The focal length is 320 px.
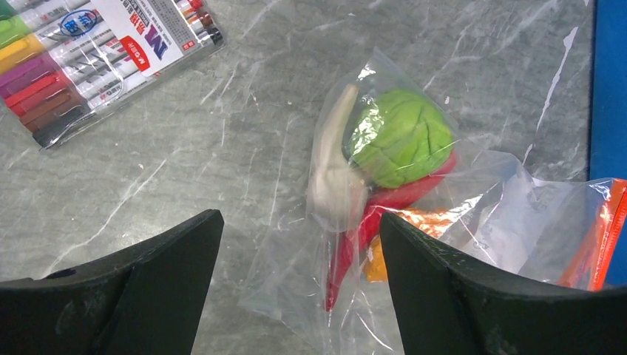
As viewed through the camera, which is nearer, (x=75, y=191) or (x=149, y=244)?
(x=149, y=244)

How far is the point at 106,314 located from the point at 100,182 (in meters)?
0.195

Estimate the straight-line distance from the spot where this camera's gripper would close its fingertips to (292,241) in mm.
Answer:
121

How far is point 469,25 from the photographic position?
0.880ft

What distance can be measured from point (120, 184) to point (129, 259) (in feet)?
0.557

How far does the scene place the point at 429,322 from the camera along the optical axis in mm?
90

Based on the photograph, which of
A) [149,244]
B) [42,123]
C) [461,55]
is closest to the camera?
[149,244]

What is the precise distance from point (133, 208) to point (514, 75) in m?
0.338

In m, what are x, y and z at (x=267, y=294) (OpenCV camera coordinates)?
(-0.038, 0.097, 0.268)

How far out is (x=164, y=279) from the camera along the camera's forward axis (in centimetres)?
9.5

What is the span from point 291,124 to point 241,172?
5.4cm

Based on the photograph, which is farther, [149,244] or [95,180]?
[95,180]

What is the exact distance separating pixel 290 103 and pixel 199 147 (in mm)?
77

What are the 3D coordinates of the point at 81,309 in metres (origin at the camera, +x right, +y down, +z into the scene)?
(-0.045, 0.025, 0.061)

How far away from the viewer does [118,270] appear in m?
0.079

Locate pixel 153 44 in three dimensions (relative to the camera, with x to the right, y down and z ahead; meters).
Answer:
(-0.105, -0.089, 0.209)

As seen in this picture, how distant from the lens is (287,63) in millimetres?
243

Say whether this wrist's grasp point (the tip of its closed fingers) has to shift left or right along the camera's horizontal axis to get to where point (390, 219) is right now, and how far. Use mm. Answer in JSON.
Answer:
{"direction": "right", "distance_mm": 39}

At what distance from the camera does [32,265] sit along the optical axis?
227mm

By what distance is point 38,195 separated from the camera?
8.71 inches

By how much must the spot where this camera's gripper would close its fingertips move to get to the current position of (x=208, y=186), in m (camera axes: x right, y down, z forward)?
(-0.074, -0.012, 0.095)

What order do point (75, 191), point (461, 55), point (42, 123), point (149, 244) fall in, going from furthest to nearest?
point (461, 55), point (75, 191), point (42, 123), point (149, 244)

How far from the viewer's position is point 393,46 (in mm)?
257

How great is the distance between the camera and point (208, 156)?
0.241 metres

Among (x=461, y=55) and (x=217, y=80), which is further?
(x=461, y=55)

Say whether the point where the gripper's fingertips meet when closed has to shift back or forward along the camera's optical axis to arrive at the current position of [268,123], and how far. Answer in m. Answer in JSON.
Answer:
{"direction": "forward", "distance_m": 0.097}

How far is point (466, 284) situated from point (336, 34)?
22.3cm
